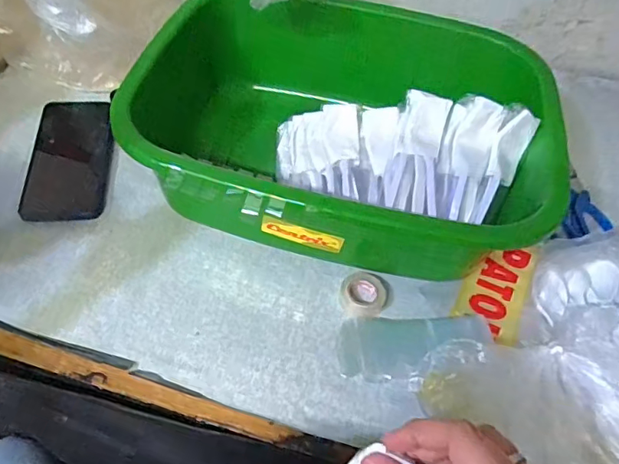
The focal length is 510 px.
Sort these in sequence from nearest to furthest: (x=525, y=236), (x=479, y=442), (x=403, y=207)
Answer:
(x=479, y=442), (x=525, y=236), (x=403, y=207)

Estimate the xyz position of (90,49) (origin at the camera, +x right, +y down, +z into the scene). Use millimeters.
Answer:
(-251, -209, 562)

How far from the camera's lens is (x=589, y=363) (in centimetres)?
42.7

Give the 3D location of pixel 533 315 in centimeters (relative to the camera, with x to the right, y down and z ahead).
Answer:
(19.8, 7.4, 46.9)

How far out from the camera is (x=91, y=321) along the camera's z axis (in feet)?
1.399

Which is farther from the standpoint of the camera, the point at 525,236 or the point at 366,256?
the point at 366,256

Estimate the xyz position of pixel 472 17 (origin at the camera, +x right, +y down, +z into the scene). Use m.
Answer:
(0.228, -0.303, 0.738)

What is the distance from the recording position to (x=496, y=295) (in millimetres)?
484

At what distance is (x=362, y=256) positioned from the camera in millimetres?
491

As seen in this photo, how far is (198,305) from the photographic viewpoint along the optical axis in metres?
0.453

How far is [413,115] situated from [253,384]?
285 millimetres

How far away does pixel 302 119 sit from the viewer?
1.729 feet

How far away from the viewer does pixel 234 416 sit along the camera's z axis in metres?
0.396

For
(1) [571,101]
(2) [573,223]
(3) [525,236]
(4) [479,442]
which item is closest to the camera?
(4) [479,442]

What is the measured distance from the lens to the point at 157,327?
435 mm

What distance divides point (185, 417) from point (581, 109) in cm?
62.1

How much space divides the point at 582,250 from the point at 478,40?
0.232 m

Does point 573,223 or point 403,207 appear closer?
point 403,207

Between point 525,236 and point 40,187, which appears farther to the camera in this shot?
point 40,187

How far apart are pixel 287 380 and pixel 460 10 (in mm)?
586

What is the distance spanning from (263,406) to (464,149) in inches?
11.18

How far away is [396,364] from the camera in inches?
17.24

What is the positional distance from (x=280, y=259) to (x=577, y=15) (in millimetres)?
529
